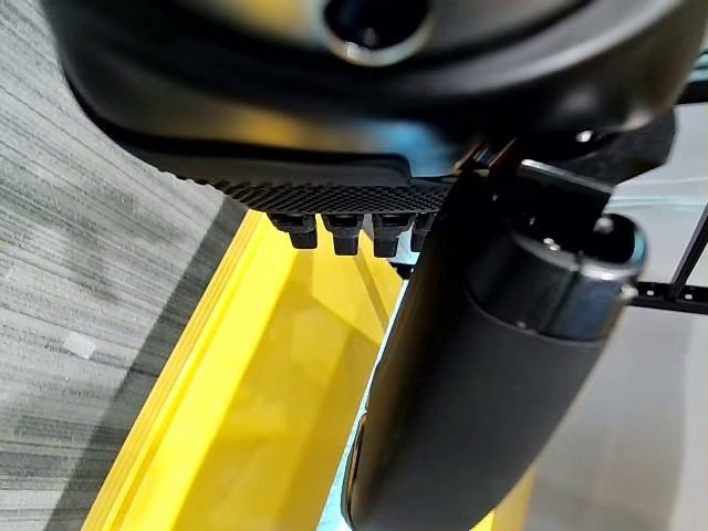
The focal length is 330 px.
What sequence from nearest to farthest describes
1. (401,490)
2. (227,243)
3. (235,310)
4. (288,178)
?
(288,178)
(401,490)
(235,310)
(227,243)

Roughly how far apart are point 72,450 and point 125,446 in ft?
0.331

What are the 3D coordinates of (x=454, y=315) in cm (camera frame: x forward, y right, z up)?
(6.8, 1.7, -0.8)

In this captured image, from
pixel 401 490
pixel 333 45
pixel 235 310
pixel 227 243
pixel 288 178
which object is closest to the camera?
pixel 333 45

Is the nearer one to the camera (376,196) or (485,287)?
(485,287)

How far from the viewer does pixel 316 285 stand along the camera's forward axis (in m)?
0.683

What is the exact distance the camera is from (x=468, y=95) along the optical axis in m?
0.051

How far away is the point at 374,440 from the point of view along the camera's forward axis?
0.099 meters

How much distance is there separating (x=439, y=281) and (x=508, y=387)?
0.027 meters

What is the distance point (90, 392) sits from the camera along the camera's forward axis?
51.9 centimetres

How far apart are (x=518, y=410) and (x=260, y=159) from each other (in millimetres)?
76

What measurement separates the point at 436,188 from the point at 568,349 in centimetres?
4.7

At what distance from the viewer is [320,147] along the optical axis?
0.204 ft

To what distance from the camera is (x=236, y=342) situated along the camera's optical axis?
21.86 inches

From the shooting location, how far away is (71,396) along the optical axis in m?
0.500

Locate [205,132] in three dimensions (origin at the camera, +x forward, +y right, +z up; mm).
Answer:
(60, -29, 26)

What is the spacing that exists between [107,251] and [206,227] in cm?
16.3

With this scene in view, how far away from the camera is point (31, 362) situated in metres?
0.461

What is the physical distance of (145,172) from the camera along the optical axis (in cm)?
55.4

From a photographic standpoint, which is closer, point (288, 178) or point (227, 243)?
point (288, 178)

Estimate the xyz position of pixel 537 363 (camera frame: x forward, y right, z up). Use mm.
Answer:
(67, 33, -17)

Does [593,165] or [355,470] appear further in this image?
[355,470]
